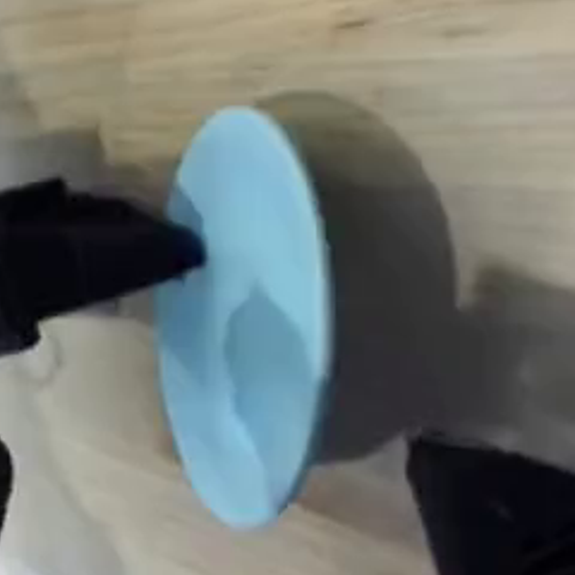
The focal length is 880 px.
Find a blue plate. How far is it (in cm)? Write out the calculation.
Pixel: (243, 315)
Edge pixels: (244, 109), (244, 528)
Apparent size = 528 - 109 = 419 px
Physical size ≈ 11.1 cm
Depth = focal length * physical size / apparent size = 880 * 11.1 / 419 = 23.3 cm
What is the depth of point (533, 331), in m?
0.214
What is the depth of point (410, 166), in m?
0.224
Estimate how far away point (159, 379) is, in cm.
31.9
